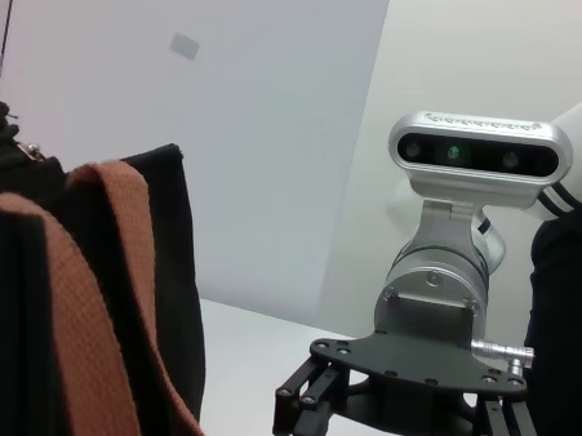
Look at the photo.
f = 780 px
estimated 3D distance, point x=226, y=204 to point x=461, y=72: 44.2 inches
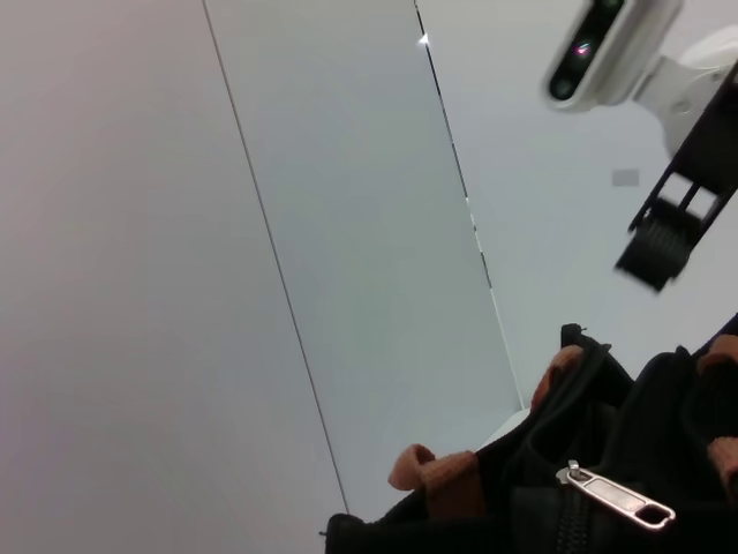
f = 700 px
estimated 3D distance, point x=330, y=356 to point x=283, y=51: 11.5 inches
